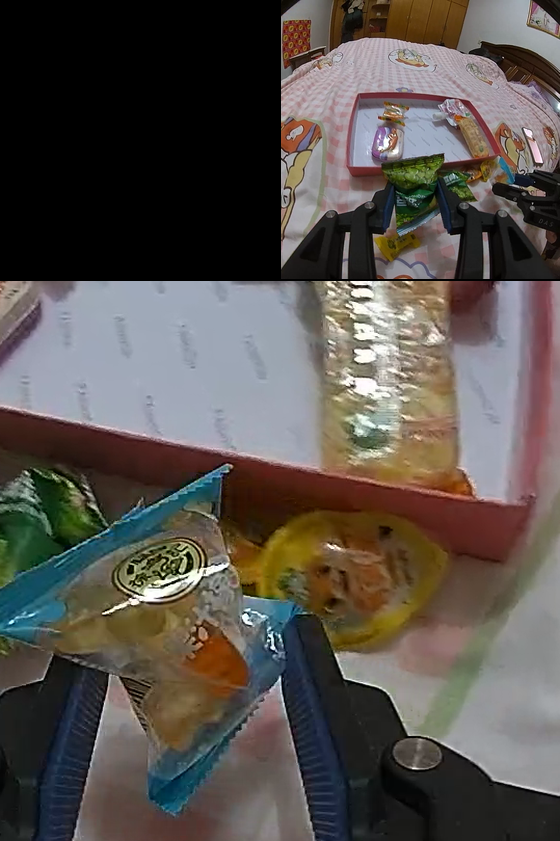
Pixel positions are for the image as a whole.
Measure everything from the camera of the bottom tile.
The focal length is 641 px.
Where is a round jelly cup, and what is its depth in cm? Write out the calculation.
Location: (350, 574)
Opposite edges: (282, 524), (418, 616)
Apparent span = sqrt((418 - 282)**2 + (616 - 524)**2) = 164 px
Physical span ~ 4.3 cm
Distance from the camera = focal length * physical span / apparent span = 641 * 4.3 / 164 = 16.8 cm
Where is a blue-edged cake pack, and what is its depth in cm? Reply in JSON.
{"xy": [167, 616], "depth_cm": 10.5}
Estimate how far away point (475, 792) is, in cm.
6.8
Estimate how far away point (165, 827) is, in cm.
13.4
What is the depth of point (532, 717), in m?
0.134
